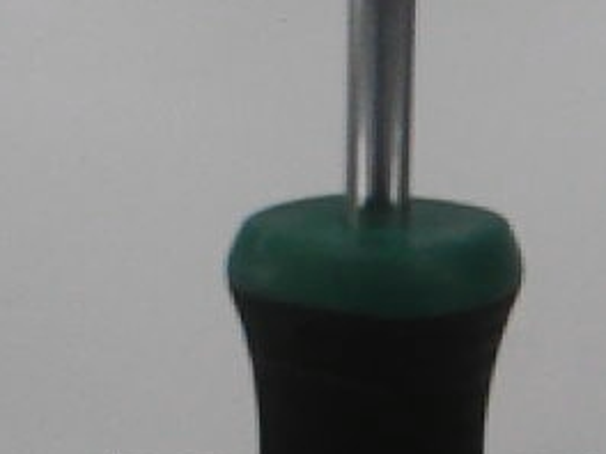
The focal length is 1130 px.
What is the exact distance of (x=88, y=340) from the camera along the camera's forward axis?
0.332m

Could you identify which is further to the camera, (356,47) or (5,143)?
(5,143)

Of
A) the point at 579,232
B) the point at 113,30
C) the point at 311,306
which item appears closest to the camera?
the point at 311,306

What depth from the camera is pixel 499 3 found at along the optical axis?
0.343 m

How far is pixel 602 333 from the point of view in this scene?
1.049ft

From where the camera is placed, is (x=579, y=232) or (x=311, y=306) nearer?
(x=311, y=306)

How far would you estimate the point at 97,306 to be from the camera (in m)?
0.334

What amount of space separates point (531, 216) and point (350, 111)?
0.240 metres

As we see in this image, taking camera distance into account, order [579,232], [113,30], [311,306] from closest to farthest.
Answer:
[311,306]
[579,232]
[113,30]

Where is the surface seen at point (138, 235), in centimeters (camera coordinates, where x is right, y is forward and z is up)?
(-4.8, 33.7, -0.2)

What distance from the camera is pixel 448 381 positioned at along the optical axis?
9.3 cm

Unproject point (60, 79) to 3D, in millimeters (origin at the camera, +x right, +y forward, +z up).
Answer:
(-73, 349, 45)

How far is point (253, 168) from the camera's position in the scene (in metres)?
0.339

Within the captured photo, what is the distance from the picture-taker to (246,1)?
35.0 centimetres

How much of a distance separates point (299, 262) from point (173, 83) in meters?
0.261

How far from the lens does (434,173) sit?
33.4 cm

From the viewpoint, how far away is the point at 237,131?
1.121 feet

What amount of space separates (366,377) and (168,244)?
248mm

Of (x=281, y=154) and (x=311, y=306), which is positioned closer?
(x=311, y=306)

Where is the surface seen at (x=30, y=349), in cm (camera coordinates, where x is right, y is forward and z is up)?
(-7.8, 33.2, -3.5)

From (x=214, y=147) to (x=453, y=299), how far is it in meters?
0.255

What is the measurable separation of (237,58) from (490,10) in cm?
7.8

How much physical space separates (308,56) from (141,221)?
0.071 metres
